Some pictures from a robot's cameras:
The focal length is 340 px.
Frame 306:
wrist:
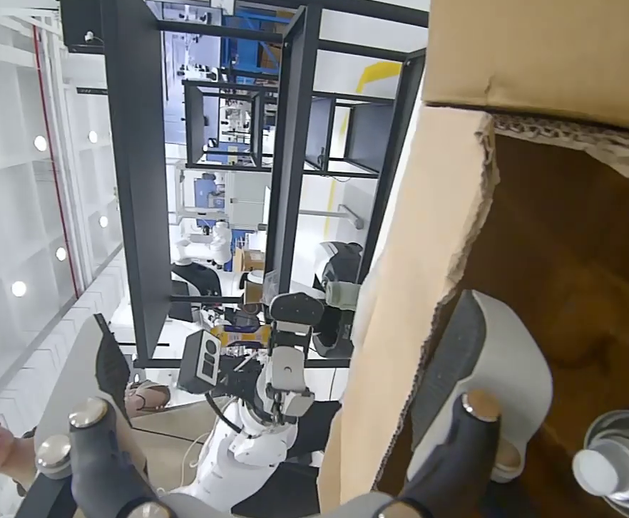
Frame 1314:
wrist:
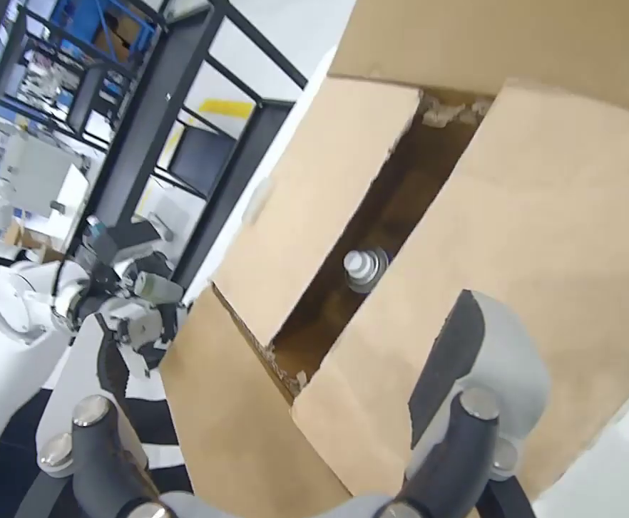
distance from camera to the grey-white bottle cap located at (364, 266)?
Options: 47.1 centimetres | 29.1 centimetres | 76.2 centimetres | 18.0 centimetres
29.1 centimetres
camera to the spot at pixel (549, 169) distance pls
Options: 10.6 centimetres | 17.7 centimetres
17.7 centimetres
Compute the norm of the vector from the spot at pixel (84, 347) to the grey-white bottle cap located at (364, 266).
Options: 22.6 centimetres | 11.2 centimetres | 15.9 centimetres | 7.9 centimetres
22.6 centimetres
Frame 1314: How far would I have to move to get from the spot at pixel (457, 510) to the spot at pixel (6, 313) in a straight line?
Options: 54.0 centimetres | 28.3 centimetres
54.0 centimetres
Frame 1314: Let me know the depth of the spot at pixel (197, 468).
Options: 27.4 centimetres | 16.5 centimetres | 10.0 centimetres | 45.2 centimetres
27.4 centimetres
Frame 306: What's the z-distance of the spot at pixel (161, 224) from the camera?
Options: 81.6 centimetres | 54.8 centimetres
81.6 centimetres
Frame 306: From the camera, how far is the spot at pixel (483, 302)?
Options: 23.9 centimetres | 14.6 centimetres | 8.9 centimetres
8.9 centimetres
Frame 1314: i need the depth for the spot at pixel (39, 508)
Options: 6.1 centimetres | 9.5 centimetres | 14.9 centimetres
6.1 centimetres
